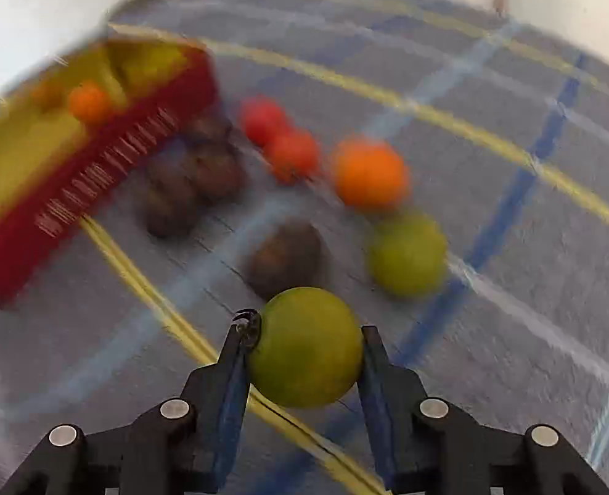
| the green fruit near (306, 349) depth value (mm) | 101 |
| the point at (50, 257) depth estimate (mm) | 200 |
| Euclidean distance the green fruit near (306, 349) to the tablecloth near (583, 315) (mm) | 149 |
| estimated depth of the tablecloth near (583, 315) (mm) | 152 |
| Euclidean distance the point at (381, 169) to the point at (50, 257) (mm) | 203 |
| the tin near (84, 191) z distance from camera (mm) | 209 |
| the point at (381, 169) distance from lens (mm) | 182 |
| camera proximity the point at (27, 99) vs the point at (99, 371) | point at (99, 371) |
